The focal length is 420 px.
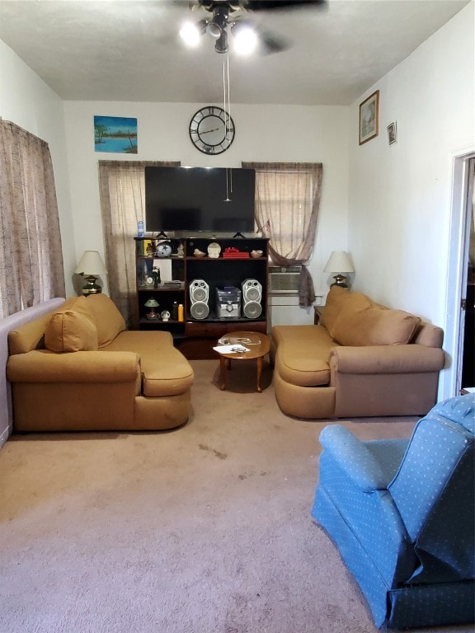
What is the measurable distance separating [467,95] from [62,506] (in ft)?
11.5

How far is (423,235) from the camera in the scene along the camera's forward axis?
11.2 ft

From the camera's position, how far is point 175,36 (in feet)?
10.3

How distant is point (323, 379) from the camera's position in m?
3.16

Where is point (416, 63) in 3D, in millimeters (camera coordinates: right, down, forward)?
(1457, -2069, 3436)

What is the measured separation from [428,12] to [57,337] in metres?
3.34

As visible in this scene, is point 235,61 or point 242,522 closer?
point 242,522

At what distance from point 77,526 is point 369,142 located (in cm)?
432

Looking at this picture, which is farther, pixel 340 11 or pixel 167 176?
pixel 167 176

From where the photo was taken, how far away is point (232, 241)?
16.4 ft

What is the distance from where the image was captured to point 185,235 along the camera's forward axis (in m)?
4.98

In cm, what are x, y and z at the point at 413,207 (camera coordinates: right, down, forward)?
(149, -92, 356)

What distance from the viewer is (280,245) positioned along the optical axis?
511cm

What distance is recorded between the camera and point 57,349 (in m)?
2.90

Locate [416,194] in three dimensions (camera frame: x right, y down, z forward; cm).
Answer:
(149, -102, 352)

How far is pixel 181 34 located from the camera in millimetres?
2643

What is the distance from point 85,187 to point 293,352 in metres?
3.17

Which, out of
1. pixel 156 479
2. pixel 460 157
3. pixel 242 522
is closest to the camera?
pixel 242 522

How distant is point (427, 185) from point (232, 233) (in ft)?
7.56

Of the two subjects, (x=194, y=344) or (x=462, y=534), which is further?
(x=194, y=344)

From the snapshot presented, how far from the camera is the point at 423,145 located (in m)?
3.38

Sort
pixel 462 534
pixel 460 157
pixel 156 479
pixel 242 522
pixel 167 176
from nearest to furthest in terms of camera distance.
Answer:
pixel 462 534 < pixel 242 522 < pixel 156 479 < pixel 460 157 < pixel 167 176

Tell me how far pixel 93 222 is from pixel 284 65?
2696mm
